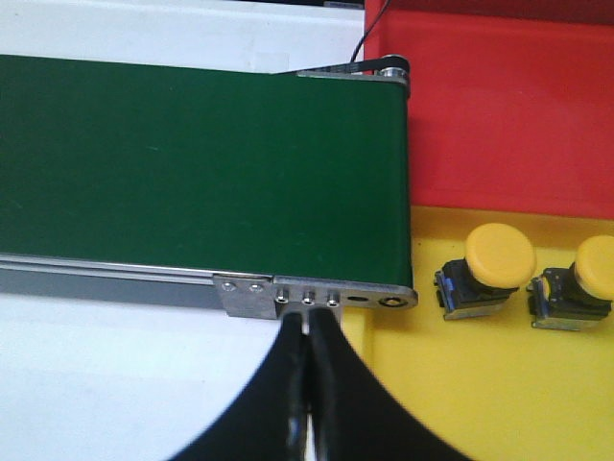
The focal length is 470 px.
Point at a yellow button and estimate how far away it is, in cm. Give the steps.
Location: (500, 254)
Endpoints: (465, 255), (534, 255)
Apparent size = 534 − 465 = 69 px
Real size ≈ 3.7 cm
Depth = focal length × real size ÷ apparent size = 470 × 3.7 ÷ 69 = 25.2 cm
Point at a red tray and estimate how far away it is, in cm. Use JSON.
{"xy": [512, 101], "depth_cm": 41.1}
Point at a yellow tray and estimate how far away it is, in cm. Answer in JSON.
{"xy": [508, 389], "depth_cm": 29.7}
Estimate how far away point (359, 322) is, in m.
0.29
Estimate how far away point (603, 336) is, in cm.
31.6
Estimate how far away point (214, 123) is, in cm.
31.1
